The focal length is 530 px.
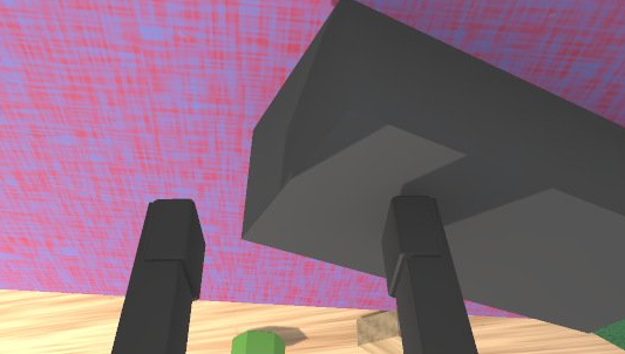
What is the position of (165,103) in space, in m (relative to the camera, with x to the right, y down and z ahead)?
(-0.043, -0.021, 0.152)

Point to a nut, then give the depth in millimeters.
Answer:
[258, 349], 285 millimeters

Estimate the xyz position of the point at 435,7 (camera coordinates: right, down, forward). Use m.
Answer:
(0.030, -0.041, 0.126)

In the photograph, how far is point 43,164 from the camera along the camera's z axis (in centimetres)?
17.6

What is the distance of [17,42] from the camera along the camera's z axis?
135 millimetres

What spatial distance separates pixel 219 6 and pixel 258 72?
0.02m

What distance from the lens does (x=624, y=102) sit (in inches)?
5.95

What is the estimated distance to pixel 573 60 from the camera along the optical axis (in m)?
0.14

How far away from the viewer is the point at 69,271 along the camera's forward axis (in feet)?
0.78

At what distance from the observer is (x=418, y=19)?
0.13m

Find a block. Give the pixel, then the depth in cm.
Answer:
[493,172], 11.5 cm

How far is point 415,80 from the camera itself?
0.384 feet

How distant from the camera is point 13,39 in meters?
0.13
